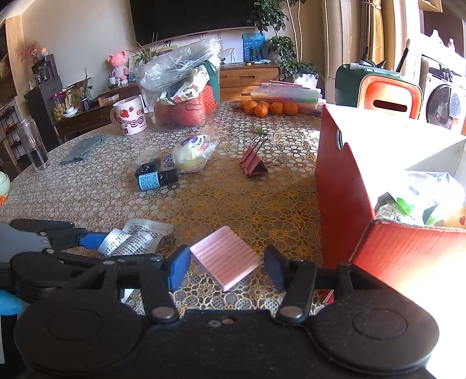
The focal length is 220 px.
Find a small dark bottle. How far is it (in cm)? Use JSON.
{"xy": [153, 180], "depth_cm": 31.1}
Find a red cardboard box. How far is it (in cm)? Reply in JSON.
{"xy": [364, 146], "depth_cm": 25.9}
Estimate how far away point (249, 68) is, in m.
1.466
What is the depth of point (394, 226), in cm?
8.8
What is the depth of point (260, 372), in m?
0.036
